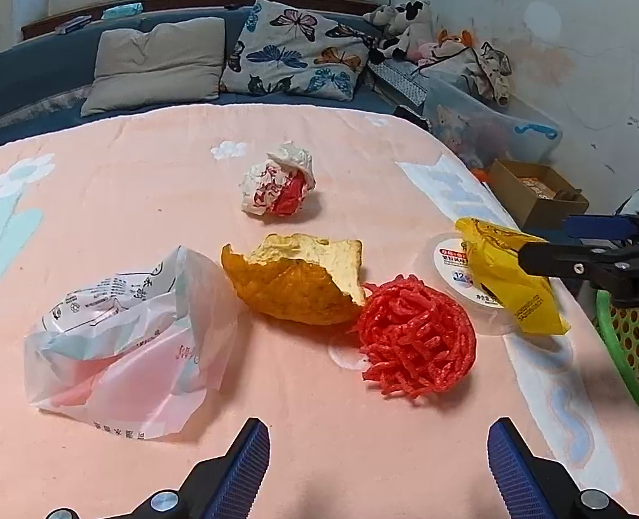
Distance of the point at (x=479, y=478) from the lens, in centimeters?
16.4
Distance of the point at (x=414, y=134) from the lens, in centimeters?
51.0
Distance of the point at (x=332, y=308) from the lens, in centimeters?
19.4
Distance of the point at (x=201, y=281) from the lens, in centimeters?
18.1
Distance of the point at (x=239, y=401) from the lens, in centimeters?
18.8
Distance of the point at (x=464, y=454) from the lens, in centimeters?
17.5
